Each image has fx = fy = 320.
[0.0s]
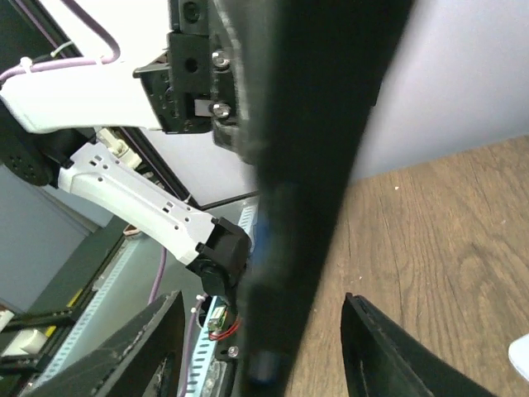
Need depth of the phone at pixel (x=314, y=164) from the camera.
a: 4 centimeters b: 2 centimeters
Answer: a: 4 centimeters
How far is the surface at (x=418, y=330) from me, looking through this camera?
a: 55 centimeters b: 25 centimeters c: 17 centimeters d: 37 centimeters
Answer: d: 37 centimeters
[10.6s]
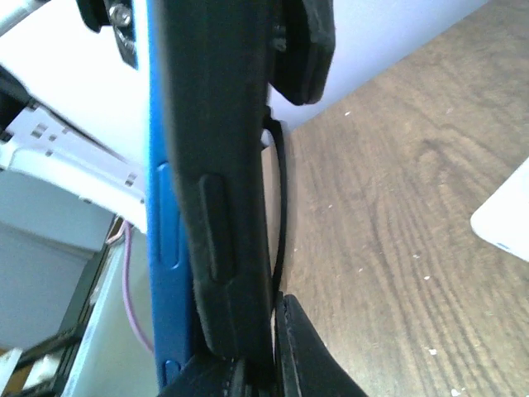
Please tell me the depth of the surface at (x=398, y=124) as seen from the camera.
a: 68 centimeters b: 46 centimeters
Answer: b: 46 centimeters
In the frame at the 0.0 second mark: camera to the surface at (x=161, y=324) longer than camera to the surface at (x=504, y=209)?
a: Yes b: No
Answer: b: No
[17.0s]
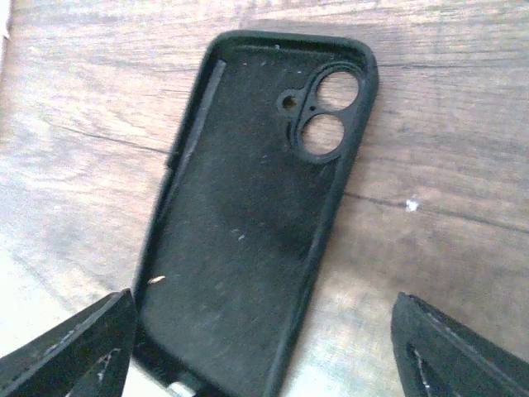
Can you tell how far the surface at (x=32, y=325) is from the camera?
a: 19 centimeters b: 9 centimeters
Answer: a: 19 centimeters
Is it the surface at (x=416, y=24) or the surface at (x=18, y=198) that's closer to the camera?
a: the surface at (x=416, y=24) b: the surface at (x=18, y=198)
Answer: a: the surface at (x=416, y=24)
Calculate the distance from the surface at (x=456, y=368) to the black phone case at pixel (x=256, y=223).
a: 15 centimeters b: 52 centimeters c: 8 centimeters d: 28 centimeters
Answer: c: 8 centimeters
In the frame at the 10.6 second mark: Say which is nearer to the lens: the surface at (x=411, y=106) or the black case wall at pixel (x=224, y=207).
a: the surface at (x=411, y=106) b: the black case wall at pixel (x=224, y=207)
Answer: b: the black case wall at pixel (x=224, y=207)
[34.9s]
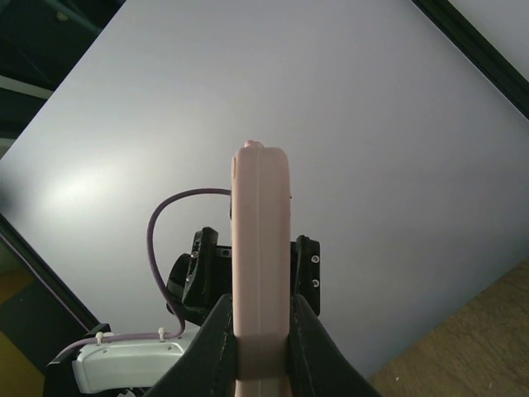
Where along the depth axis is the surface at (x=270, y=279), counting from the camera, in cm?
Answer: 7 centimeters
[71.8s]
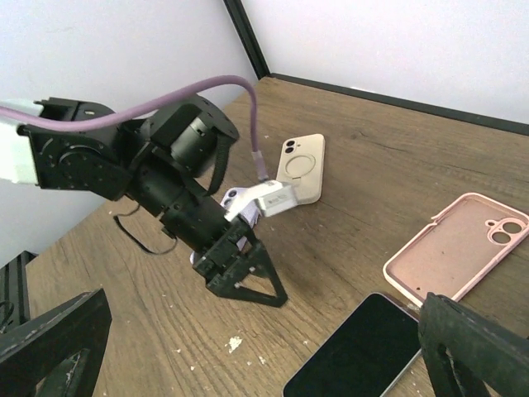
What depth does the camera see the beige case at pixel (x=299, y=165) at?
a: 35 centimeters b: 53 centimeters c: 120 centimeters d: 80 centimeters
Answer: b: 53 centimeters
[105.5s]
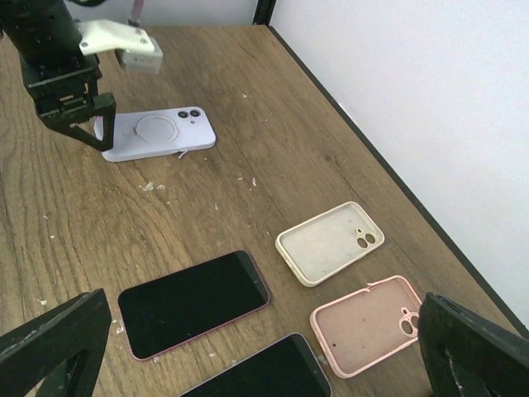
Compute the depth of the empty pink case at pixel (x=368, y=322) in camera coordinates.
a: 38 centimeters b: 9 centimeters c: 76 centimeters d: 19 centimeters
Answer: a: 38 centimeters
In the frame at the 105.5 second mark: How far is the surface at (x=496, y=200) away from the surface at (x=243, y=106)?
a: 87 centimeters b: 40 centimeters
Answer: b: 40 centimeters
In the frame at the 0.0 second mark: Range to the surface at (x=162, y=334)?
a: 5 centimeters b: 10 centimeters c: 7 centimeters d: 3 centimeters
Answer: c: 7 centimeters
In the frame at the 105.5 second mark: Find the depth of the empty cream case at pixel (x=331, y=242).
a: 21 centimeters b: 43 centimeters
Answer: b: 43 centimeters
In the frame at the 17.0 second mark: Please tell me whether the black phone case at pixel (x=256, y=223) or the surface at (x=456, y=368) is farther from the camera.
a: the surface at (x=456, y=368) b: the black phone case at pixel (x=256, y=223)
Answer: b: the black phone case at pixel (x=256, y=223)
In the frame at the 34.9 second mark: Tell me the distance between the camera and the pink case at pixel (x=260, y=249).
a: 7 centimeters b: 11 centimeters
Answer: a: 7 centimeters
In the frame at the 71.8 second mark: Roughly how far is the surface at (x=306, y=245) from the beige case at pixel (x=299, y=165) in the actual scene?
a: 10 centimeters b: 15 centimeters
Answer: b: 15 centimeters
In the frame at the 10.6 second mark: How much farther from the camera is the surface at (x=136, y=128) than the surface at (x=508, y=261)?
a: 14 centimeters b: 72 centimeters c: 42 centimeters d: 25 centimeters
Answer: c: 42 centimeters
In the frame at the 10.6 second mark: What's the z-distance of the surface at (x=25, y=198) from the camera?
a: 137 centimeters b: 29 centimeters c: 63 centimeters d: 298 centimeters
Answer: d: 298 centimeters
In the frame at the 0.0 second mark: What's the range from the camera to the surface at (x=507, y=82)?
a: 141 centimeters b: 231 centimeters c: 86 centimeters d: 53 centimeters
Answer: d: 53 centimeters
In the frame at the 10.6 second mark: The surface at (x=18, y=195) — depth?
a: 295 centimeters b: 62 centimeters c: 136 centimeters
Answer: a: 295 centimeters
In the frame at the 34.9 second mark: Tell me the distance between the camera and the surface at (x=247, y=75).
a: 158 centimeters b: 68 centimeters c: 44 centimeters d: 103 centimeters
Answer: b: 68 centimeters
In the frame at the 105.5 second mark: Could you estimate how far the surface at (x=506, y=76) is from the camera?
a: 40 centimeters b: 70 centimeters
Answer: a: 40 centimeters
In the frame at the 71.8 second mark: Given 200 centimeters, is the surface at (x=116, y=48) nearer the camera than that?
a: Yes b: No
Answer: a: Yes
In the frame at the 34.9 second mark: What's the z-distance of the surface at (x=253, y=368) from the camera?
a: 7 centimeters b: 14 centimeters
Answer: a: 7 centimeters
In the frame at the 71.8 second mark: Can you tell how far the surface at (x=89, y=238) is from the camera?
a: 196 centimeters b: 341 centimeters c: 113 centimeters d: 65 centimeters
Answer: d: 65 centimeters
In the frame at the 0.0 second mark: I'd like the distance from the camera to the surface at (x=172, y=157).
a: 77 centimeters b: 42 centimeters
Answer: a: 77 centimeters
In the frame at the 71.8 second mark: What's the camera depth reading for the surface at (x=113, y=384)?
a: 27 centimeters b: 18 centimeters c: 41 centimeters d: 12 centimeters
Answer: c: 41 centimeters
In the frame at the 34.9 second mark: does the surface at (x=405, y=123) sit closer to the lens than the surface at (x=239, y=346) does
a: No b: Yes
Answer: a: No
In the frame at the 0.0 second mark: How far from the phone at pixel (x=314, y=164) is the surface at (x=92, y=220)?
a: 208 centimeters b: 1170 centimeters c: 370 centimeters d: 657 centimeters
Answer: c: 370 centimeters
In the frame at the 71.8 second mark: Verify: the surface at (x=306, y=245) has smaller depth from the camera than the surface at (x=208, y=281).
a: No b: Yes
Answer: a: No
